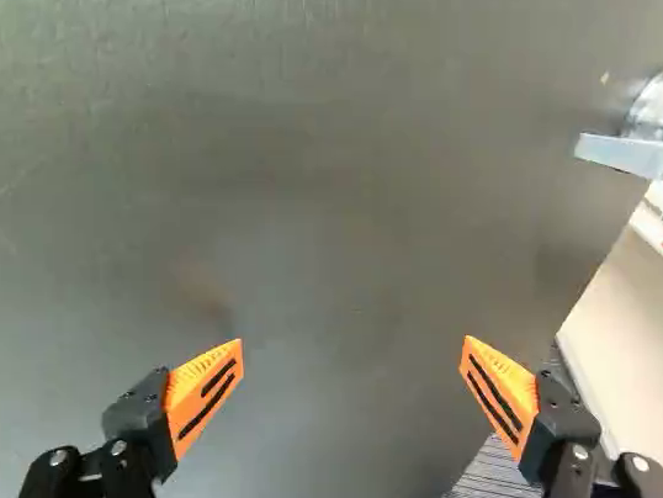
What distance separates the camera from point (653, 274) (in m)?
0.877

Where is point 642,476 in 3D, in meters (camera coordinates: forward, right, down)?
(0.081, 0.102, 0.074)

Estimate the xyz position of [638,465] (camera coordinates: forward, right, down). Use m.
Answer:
(0.085, 0.104, 0.073)

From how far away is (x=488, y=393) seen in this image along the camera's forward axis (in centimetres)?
13.8

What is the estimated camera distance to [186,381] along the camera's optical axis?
0.434 feet

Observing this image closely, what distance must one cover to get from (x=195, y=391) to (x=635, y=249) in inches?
56.34

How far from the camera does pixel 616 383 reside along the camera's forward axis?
0.884 meters

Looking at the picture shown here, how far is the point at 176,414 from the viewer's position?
11.9 centimetres

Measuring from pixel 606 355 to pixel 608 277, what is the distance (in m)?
0.306

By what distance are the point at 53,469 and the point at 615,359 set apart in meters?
1.386

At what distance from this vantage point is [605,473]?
87 mm

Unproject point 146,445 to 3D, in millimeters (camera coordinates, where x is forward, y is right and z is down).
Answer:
(104, -69, 73)

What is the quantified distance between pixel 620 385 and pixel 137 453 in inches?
52.32

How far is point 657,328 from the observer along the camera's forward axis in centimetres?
80.7

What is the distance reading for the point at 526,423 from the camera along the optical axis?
107 millimetres

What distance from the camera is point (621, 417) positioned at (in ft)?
2.708
